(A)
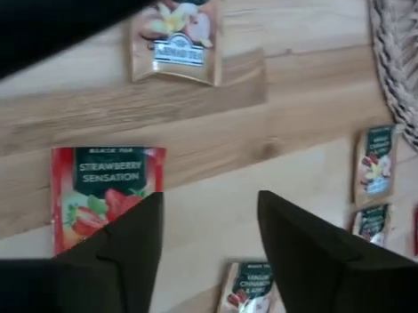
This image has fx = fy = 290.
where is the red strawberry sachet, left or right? Left
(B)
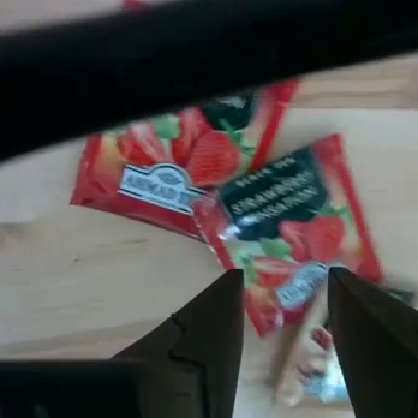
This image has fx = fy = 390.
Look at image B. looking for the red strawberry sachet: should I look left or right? Right
